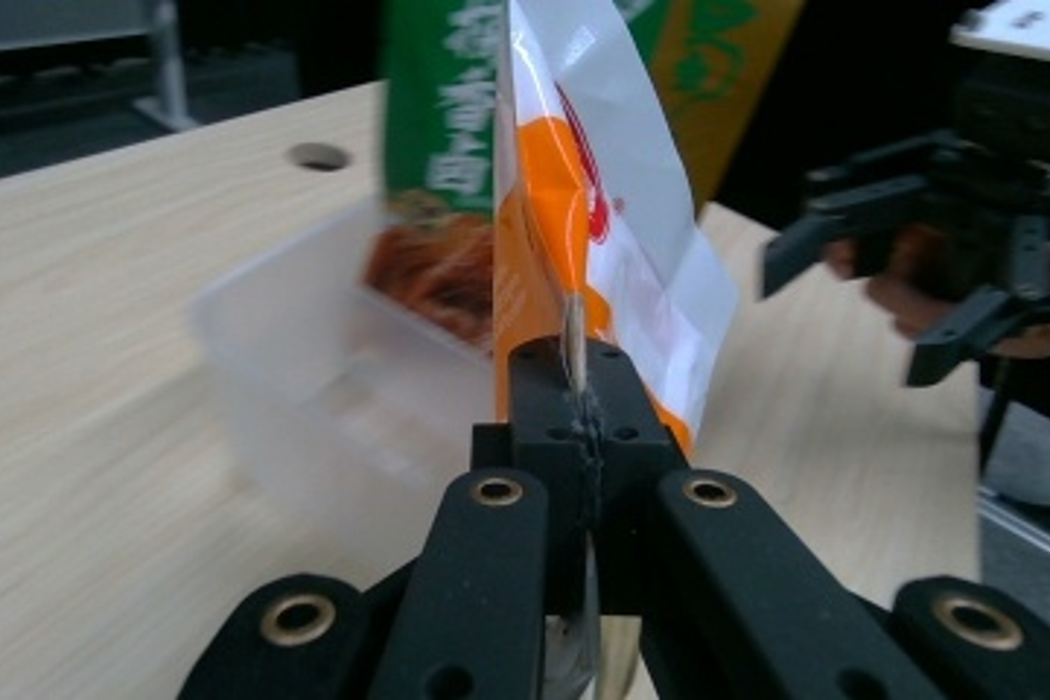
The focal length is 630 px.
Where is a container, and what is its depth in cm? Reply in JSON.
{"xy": [354, 392], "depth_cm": 32.8}
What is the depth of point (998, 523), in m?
1.341
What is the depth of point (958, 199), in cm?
26.0
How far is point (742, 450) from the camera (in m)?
0.368
